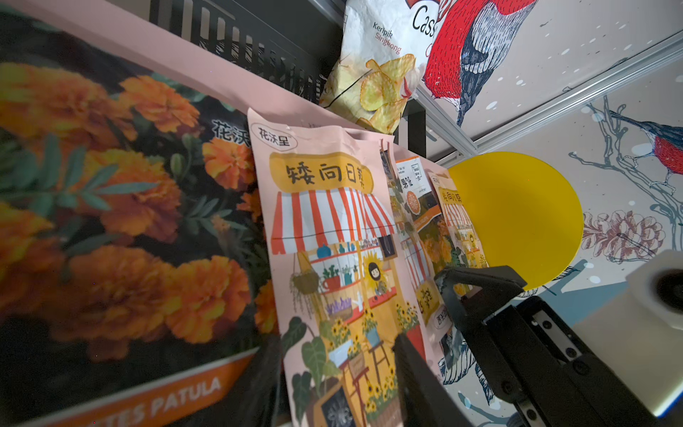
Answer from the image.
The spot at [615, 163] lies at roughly 22 in from the camera.
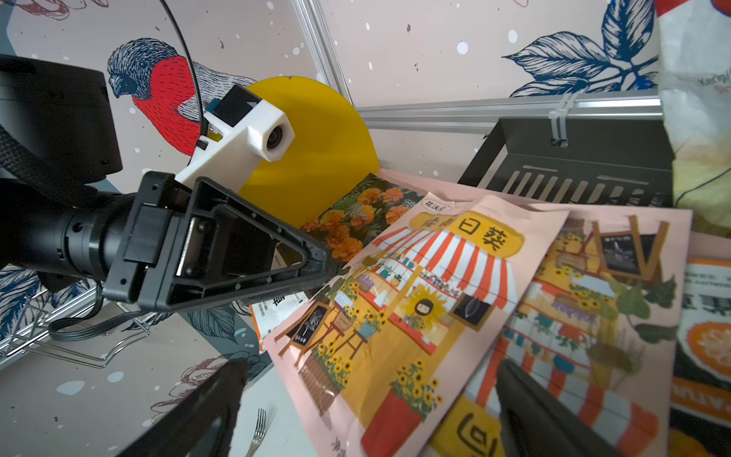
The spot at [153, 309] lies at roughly 5 in from the camera.
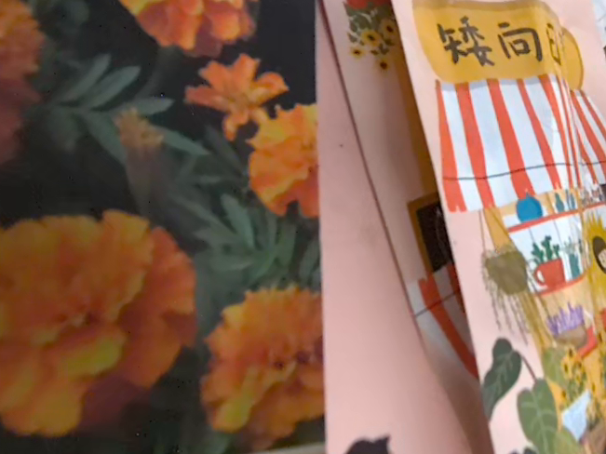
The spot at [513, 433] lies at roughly 5 in from the camera.
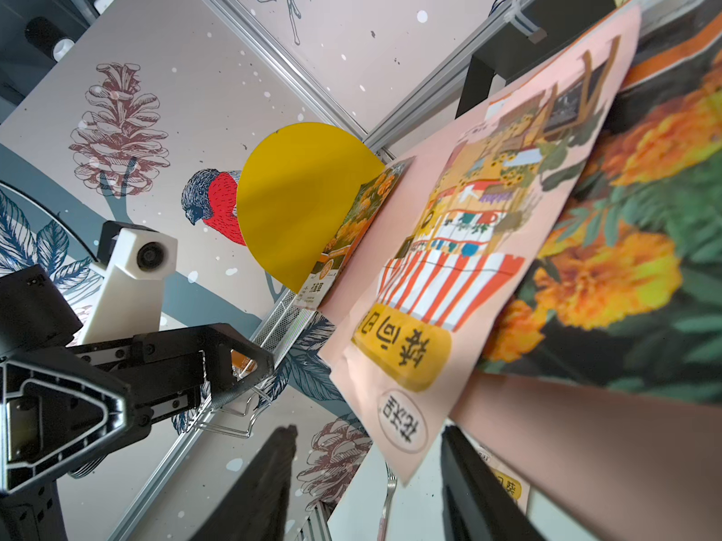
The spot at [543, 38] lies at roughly 12 in from the camera.
